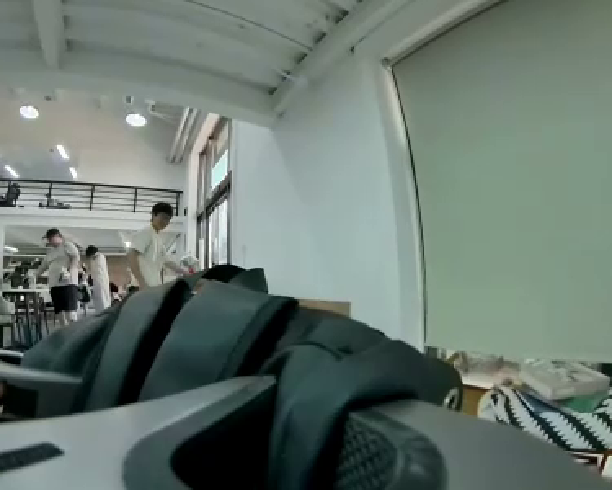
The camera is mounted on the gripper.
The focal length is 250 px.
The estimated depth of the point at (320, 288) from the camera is 168cm.
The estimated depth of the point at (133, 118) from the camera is 489cm.
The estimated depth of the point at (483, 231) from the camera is 103cm.
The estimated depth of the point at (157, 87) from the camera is 154cm.
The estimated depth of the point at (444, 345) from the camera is 114cm.
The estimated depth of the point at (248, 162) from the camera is 279cm.
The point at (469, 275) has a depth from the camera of 108cm.
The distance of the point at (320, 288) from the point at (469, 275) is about 93cm.
